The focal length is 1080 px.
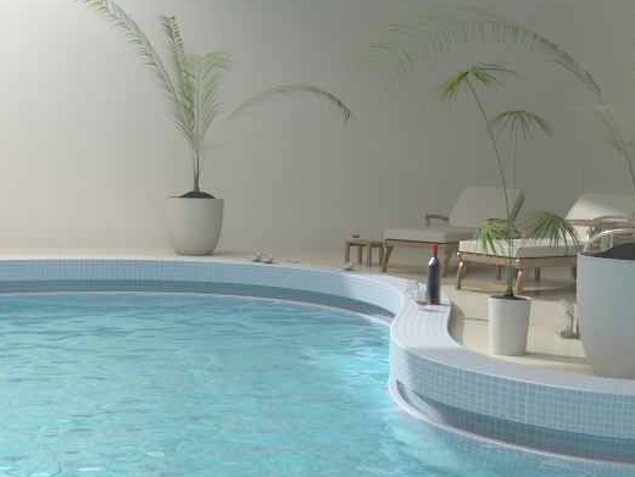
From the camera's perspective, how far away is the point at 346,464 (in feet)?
15.7

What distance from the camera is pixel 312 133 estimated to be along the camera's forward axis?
13601mm

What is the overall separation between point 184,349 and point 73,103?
19.7ft

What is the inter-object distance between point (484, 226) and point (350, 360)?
151cm

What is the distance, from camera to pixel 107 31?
504 inches

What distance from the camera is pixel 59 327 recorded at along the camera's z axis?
8.41m

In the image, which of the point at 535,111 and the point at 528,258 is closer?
the point at 528,258

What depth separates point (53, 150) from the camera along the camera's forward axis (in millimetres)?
12735

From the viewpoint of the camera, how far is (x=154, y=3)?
42.5 feet

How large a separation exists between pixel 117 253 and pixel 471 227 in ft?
13.0

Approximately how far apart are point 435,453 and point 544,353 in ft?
5.17

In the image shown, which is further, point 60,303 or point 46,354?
point 60,303

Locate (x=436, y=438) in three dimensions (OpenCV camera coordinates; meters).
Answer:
(0.59, 0.99, 5.29)

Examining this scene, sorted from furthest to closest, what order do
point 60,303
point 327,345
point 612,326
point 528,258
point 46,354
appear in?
point 60,303 > point 528,258 > point 327,345 > point 46,354 > point 612,326

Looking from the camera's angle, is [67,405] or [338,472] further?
[67,405]

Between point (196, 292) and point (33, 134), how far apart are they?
3294mm

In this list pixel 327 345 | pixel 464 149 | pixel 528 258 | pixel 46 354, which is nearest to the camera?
pixel 46 354

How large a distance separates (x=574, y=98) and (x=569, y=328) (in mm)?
8177

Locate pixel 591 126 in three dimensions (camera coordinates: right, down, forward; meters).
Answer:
(3.63, -1.48, 14.35)

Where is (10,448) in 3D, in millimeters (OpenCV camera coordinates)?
(-1400, 956, 4899)

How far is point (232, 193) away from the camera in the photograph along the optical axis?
527 inches

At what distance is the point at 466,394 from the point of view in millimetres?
5351

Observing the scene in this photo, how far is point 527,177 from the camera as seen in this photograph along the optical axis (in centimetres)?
1448
